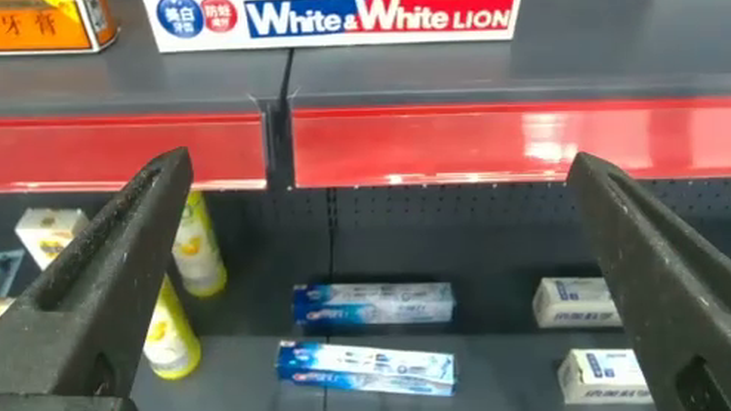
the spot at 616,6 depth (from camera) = 310 mm
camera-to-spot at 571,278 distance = 619 mm
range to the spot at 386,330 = 619 mm
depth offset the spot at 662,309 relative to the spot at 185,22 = -170 mm
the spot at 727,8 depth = 310 mm
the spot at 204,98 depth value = 233 mm
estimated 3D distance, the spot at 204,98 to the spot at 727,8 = 324 mm
